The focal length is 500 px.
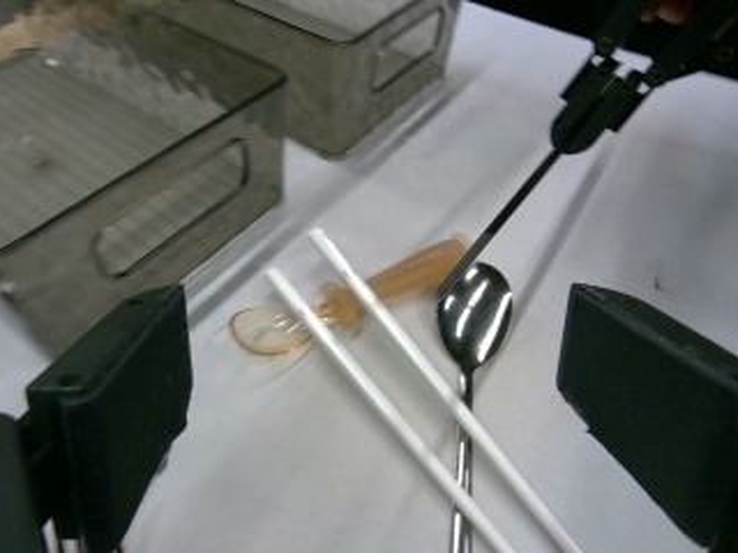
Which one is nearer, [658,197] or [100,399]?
[100,399]

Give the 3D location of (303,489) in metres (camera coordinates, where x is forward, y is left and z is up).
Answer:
(0.191, 0.026, -0.082)

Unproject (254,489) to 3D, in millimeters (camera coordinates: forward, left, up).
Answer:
(189, 44, -82)

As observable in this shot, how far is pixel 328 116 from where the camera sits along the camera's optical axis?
294mm

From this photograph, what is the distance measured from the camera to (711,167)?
1.167 ft

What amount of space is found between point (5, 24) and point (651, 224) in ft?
1.490

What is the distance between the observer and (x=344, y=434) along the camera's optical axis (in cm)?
20.7

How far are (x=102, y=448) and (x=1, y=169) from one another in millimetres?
293

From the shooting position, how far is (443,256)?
257 mm

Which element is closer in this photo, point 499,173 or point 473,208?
point 473,208

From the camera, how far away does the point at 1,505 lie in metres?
0.047

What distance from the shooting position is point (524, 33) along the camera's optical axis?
1.488 ft

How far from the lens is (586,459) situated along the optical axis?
8.35 inches

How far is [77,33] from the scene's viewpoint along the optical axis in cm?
31.5

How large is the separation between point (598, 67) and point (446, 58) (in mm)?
175

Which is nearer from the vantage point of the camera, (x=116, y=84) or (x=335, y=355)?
(x=335, y=355)

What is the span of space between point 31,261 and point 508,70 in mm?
373
